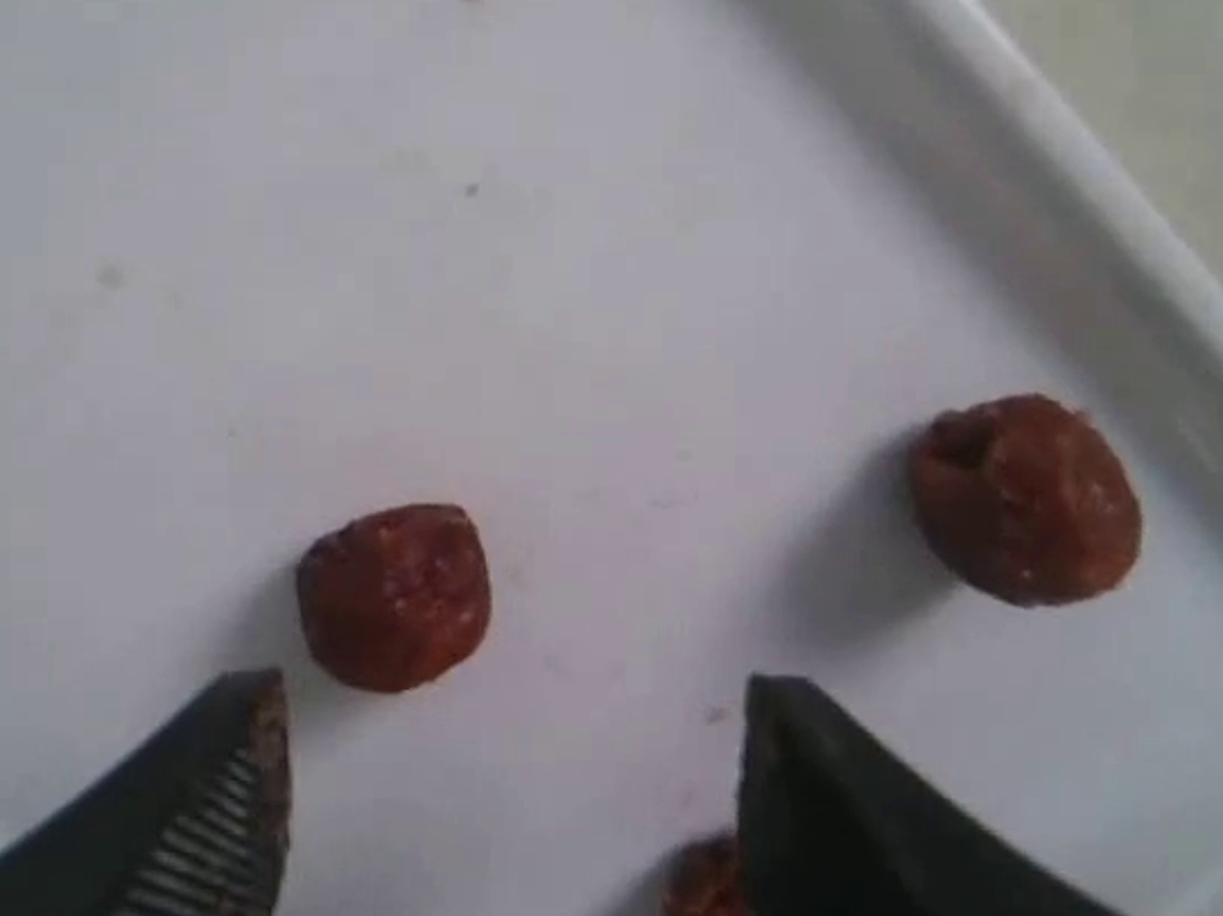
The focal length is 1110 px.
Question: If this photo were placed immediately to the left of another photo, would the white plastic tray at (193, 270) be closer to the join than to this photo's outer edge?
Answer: no

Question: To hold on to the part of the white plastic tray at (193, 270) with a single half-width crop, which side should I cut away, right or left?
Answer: right

